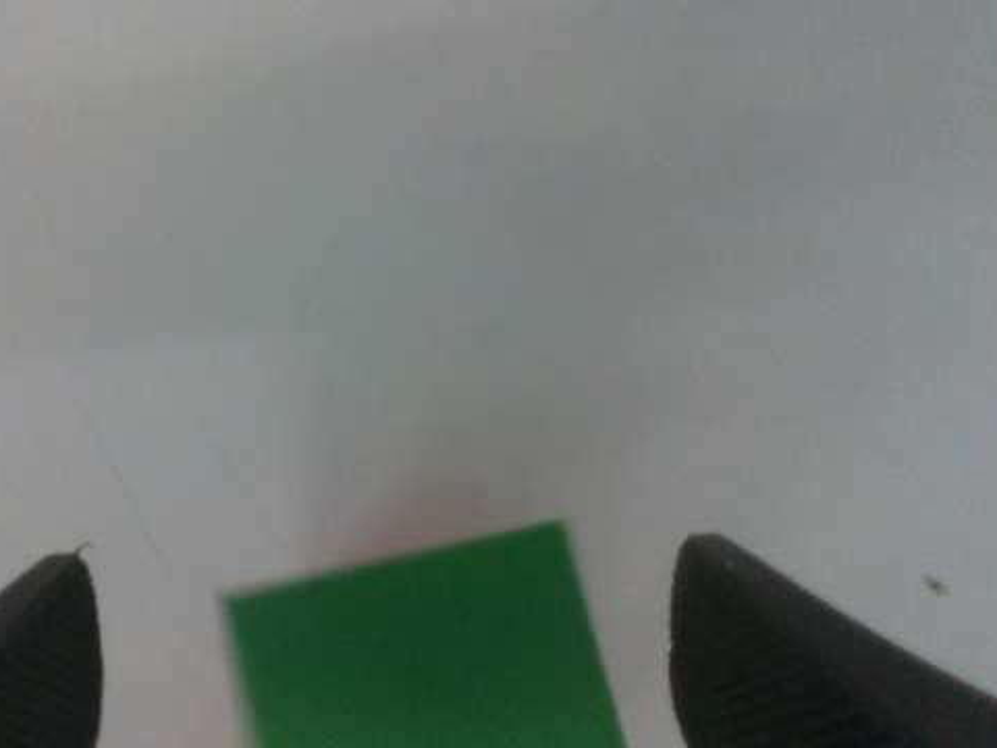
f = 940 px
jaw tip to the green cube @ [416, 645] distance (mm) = 18
